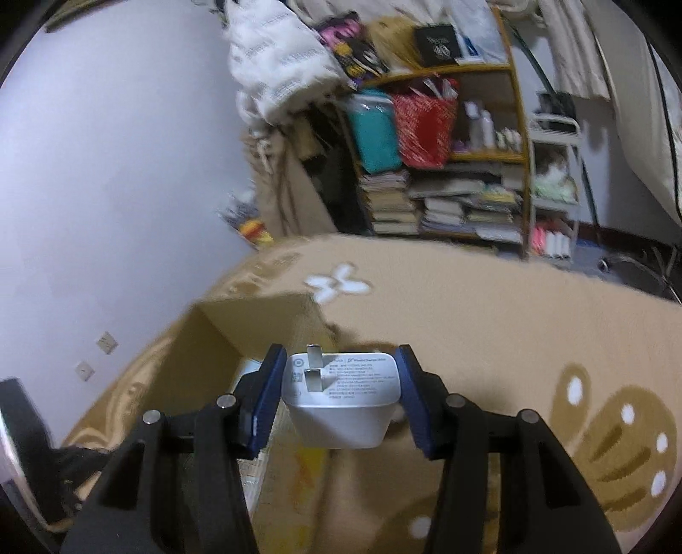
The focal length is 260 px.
Work out how far the white wall charger at (x=341, y=396) is from the camera's viewpoint. Roughly is fine. Answer: Approximately 4 in.
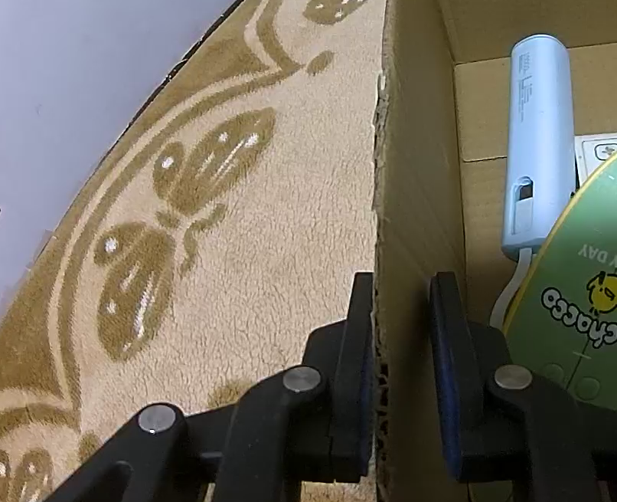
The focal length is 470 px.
Work out how far the spot at (x=32, y=369) is from the camera's viewpoint. Roughly is fine. Answer: Approximately 13 in.
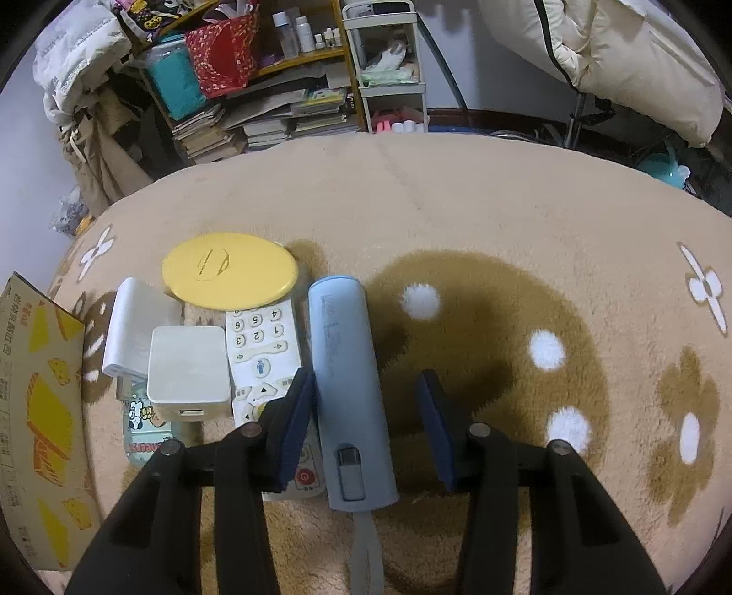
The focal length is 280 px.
Work out how far the white charger cube at (x=188, y=371) is from the camera's viewpoint. Roughly is fine. Answer: Approximately 5 in.
